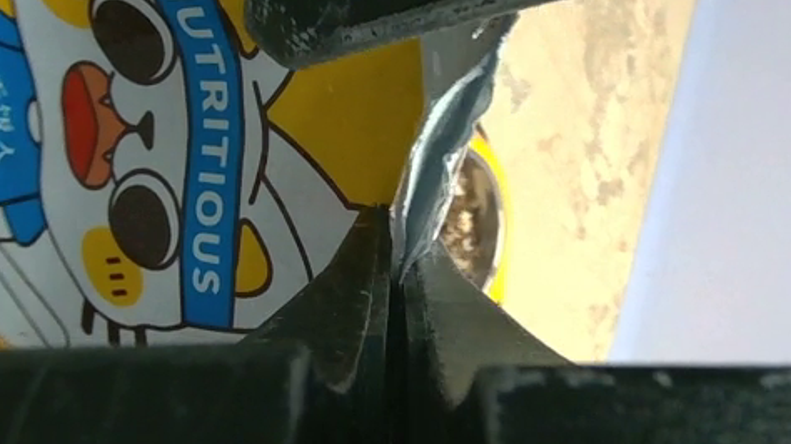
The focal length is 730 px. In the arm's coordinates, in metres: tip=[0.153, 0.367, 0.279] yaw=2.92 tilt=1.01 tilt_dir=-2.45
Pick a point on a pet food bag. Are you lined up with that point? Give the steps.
Pet food bag: pixel (162, 171)
Going straight down, the gripper lands at: (296, 237)
Error right in the image: about -0.015 m
Error up in the image: about 0.013 m
Image right, in the arm's axes = (cos(yaw), sin(yaw)) = (cos(2.92), sin(2.92)) = (-0.976, 0.220)
Image up, in the arm's axes = (-sin(yaw), cos(yaw)) = (-0.220, -0.976)
Move = error right * image right + error up * image up = -0.015 * (-0.976, 0.220) + 0.013 * (-0.220, -0.976) = (0.012, -0.016) m
New position = tip + move = (0.153, 0.367) + (0.012, -0.016) = (0.165, 0.351) m
Length of the move = sqrt(0.012^2 + (-0.016)^2) = 0.02000 m
Lined up (within 0.02 m)? 0.02000 >= 0.02, so no
